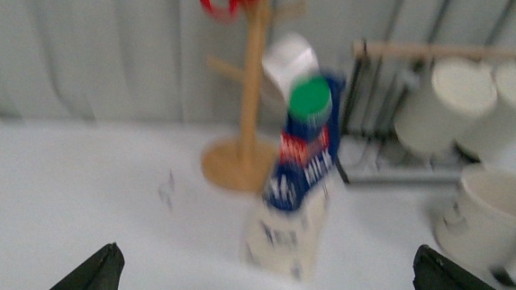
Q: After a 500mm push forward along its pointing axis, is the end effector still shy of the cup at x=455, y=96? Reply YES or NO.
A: NO
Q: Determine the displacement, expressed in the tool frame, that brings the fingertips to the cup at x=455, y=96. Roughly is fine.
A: Move 25cm to the right, 6cm down and 31cm forward.
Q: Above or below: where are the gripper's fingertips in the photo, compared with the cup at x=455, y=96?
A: In the photo, the gripper's fingertips are below the cup at x=455, y=96.
